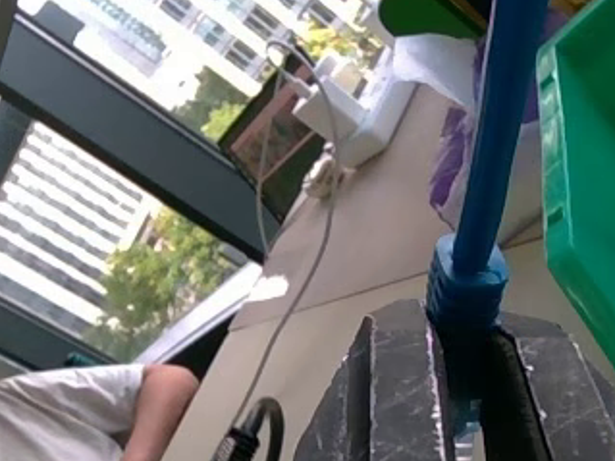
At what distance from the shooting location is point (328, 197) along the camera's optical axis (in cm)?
81.5

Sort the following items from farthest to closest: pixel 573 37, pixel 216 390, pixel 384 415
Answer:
pixel 216 390 → pixel 573 37 → pixel 384 415

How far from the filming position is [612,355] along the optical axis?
190 mm

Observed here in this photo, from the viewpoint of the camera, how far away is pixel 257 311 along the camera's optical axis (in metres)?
0.864

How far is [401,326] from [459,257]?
0.011 metres

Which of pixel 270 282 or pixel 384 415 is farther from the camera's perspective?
pixel 270 282

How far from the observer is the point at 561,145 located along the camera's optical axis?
242mm

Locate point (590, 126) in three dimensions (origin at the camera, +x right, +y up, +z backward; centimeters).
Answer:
(10.1, 3.7, -27.0)

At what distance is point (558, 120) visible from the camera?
25.6 cm

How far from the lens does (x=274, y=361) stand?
72.4 centimetres

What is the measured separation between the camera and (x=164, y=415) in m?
1.009

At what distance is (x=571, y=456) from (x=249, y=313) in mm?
835

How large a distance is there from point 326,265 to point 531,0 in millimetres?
655

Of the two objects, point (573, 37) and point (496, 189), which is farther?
point (573, 37)

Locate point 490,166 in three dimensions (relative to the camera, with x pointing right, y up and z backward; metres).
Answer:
(0.018, 0.006, -0.077)

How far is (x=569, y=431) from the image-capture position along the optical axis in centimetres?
6.7

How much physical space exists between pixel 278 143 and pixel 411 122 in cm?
24.4

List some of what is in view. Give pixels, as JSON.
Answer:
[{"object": "blue cable", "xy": [509, 45]}]
